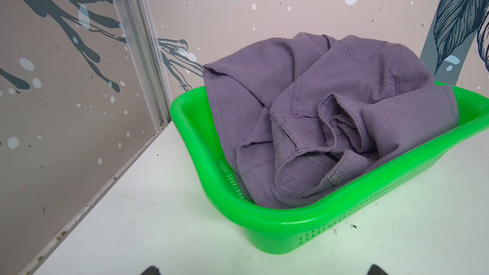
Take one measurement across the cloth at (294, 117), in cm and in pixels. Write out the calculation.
Actual size: about 32.3 cm
Edges: (222, 149), (421, 62)
Size in pixels = sqrt((421 - 222)^2 + (149 - 62)^2) = 217 px
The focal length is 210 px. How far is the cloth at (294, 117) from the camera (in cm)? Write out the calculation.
Distance = focal length * actual size / size in pixels = 210 * 32.3 / 217 = 31.3 cm
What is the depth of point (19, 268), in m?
0.252
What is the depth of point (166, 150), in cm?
36.5
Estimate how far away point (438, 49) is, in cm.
40.0
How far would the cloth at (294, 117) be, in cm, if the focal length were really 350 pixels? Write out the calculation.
Distance = focal length * actual size / size in pixels = 350 * 32.3 / 217 = 52.1 cm
